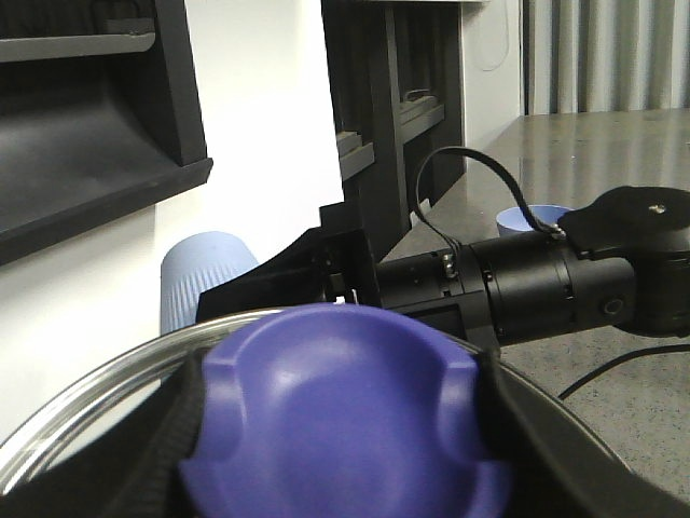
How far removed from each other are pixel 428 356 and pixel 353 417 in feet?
0.059

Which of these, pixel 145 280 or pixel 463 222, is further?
pixel 463 222

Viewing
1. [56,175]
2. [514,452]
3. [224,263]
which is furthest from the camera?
[56,175]

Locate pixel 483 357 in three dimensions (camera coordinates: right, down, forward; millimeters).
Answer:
(26, 23, 99)

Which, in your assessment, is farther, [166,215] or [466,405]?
[166,215]

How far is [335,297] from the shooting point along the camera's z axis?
0.280 m

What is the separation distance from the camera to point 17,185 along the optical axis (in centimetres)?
35.8

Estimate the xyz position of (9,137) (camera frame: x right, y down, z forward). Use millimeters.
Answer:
(-232, -67, 367)

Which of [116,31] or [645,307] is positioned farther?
[116,31]

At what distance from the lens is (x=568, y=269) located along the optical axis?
271 mm

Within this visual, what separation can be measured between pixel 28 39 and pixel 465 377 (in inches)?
15.71

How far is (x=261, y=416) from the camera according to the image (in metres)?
0.095

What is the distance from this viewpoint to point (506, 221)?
3.263 ft

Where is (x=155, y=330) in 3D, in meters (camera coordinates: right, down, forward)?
(-0.190, 0.095, 0.530)

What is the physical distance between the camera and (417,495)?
3.46 inches

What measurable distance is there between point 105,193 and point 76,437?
0.878 feet

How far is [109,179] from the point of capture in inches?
15.96

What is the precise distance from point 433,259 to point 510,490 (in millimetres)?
215

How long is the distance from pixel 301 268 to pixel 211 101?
1.175ft

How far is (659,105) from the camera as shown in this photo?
89.01 inches

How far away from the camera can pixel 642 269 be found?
26.4cm

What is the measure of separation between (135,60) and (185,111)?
0.179 feet

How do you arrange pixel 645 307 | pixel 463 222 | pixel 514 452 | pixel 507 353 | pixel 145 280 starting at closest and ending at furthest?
pixel 514 452 → pixel 645 307 → pixel 145 280 → pixel 507 353 → pixel 463 222
